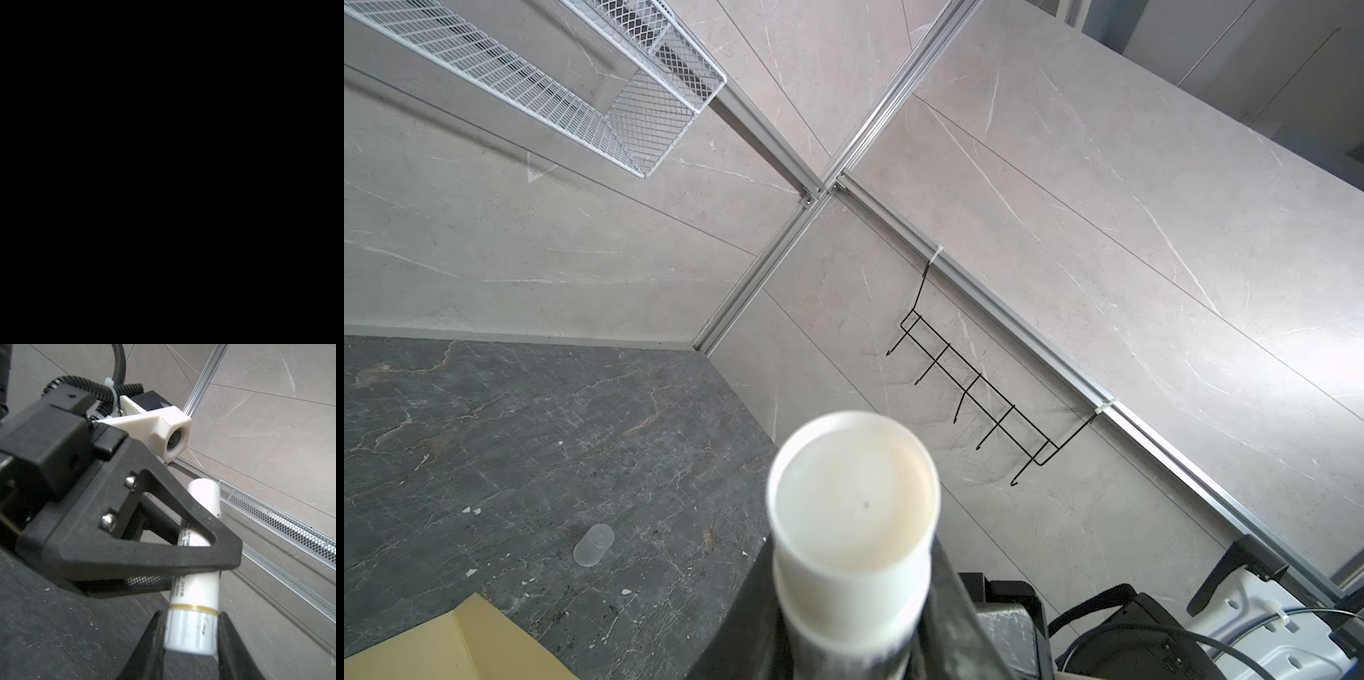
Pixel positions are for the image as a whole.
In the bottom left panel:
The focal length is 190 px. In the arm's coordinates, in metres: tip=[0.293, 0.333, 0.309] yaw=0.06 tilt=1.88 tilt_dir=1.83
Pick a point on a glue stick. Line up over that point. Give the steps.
Glue stick: at (193, 597)
Where the gripper would land: (189, 619)
Gap right in the image ≈ -0.005 m (as if seen from straight overhead; perspective puts the point's pixel right of the landing spot)
Gap up in the image ≈ -0.007 m (as if seen from straight overhead; perspective puts the point's pixel above the landing spot)
Image right, in the arm's axes = (cos(yaw), sin(yaw)) = (cos(0.06), sin(0.06)) = (0.998, 0.060)
Image up, in the arm's axes = (-sin(yaw), cos(yaw)) = (-0.060, 0.998)
Move = gap right · image right + gap up · image up = -0.005 · (0.998, 0.060) + (-0.007) · (-0.060, 0.998) = (-0.005, -0.007) m
Goal = tip + move = (0.293, 0.333) + (-0.005, -0.007) = (0.288, 0.326) m
Distance to move = √((-0.005)² + (-0.007)²) = 0.009 m
Lined up before the move (within 0.02 m)? 0.009 < 0.02, so yes
